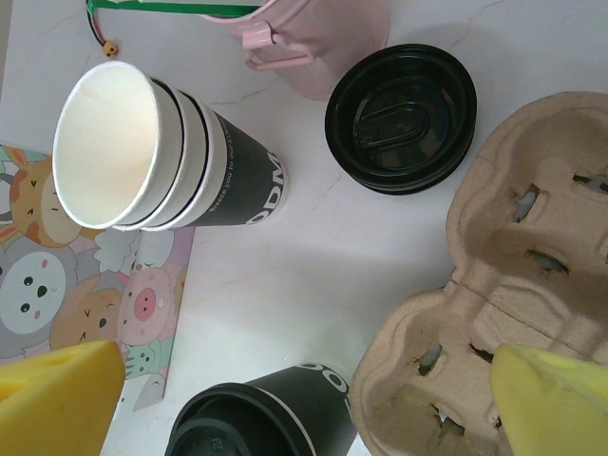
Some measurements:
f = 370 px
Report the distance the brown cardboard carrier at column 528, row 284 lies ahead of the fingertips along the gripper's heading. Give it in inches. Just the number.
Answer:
3.0
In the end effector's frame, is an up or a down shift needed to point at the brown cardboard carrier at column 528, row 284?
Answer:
down
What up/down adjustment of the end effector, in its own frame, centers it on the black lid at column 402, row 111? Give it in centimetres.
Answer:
up: 3.1
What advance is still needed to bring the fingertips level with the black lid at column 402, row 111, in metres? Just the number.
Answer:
0.180
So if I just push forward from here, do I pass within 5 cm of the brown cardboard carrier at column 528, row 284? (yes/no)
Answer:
no
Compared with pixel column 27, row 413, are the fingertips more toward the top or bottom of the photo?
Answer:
top
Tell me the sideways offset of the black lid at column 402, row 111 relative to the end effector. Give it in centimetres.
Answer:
right: 6.1
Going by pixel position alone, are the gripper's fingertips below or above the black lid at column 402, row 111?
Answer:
below
